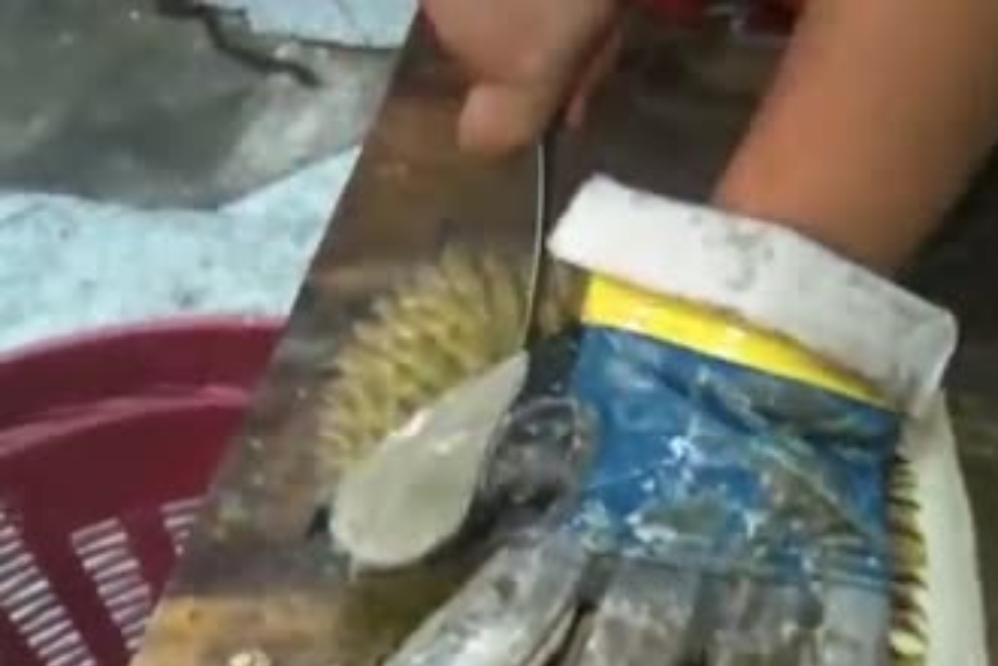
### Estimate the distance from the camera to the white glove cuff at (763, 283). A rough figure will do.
141cm

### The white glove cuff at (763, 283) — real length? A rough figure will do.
14cm

